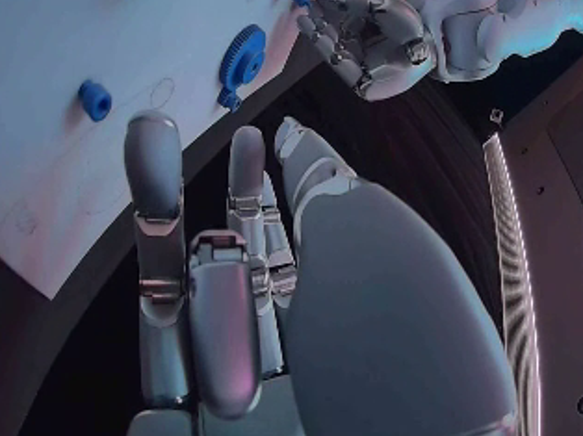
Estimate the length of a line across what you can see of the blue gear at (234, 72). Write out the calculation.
Physical span ≈ 7.4 cm
Endpoints: (218, 100), (260, 30)
Span in the image = √((260 - 218)² + (100 - 30)²) = 82 px
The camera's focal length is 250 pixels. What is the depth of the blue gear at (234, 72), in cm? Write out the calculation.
Depth = focal length × physical span / span in the image = 250 × 7.4 / 82 = 22.6 cm
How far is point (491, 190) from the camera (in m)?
2.37
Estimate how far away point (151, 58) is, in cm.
12.4
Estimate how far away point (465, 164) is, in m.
2.00
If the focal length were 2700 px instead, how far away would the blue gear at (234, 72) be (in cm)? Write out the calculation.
Depth = focal length × physical span / span in the image = 2700 × 7.4 / 82 = 243.7 cm
